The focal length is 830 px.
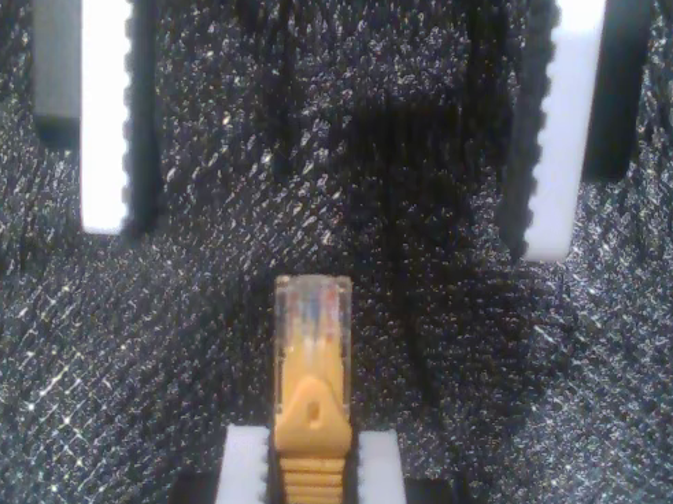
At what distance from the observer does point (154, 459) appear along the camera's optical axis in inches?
15.00

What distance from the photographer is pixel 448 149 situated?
14.77 inches

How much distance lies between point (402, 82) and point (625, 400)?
6.64 inches

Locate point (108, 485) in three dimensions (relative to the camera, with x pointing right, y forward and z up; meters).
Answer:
(-0.105, 0.382, -0.107)

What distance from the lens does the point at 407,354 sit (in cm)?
37.0

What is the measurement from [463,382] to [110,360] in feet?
0.54

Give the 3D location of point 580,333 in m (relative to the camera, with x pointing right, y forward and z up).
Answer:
(0.104, 0.361, -0.035)

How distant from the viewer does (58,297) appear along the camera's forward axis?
0.40 meters

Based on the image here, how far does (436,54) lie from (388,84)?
0.03m

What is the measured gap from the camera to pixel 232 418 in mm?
377

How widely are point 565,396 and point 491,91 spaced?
0.14 meters

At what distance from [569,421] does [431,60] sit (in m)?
0.17

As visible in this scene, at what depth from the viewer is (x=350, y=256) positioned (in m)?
0.38

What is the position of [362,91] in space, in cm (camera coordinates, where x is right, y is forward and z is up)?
(1.2, 38.2, 7.3)

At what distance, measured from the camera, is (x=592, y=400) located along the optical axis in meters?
0.36

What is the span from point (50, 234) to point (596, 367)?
0.26 metres

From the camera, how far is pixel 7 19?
0.41m

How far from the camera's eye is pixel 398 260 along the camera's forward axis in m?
0.37
